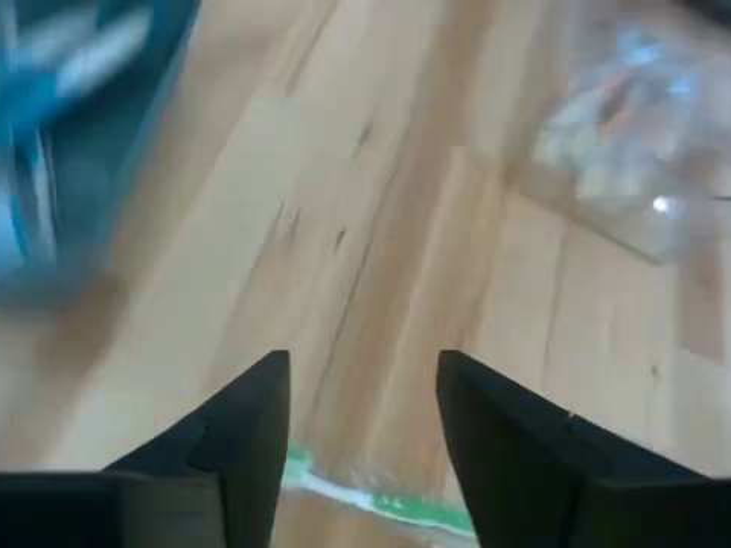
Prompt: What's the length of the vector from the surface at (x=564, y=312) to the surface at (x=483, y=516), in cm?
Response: Approximately 25.5 cm.

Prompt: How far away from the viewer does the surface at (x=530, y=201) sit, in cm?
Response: Approximately 34.3 cm.

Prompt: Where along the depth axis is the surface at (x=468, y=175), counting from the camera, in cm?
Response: Approximately 33.3 cm.

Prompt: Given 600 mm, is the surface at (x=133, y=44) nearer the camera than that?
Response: Yes.

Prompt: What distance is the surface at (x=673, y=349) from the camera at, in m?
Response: Approximately 0.337 m.

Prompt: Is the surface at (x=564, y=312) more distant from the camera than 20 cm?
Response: Yes.

